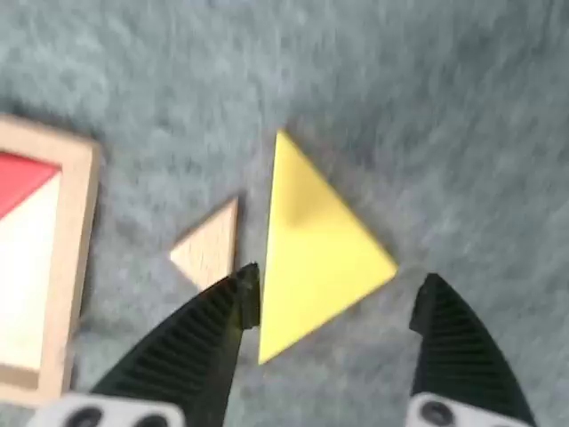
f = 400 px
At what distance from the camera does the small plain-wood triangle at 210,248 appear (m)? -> around 0.150 m
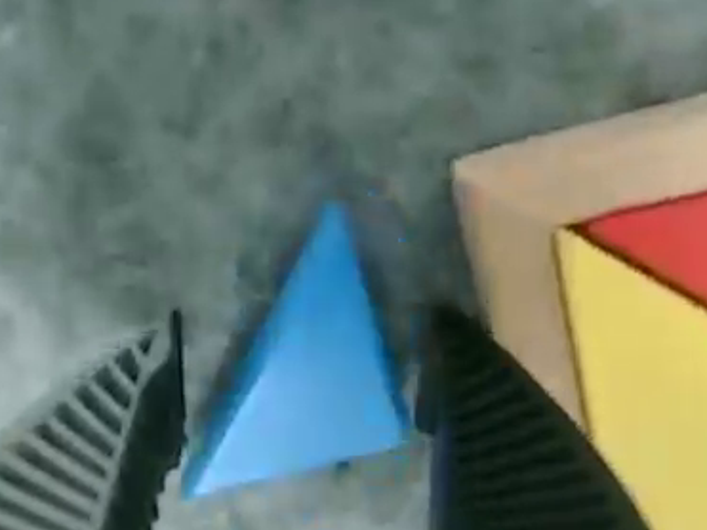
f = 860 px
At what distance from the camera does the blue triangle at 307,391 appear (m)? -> around 0.115 m
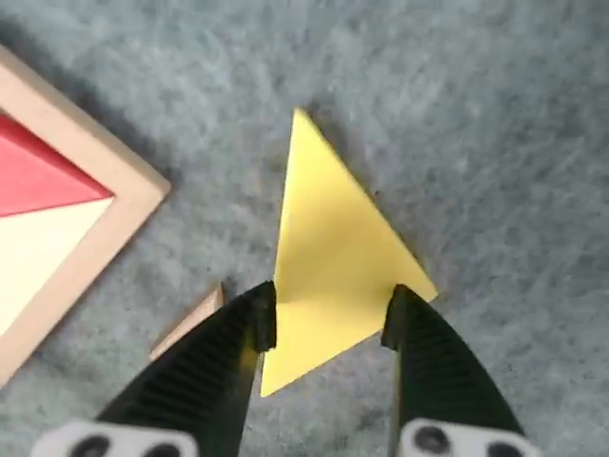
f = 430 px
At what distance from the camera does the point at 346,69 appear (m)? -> around 0.111 m
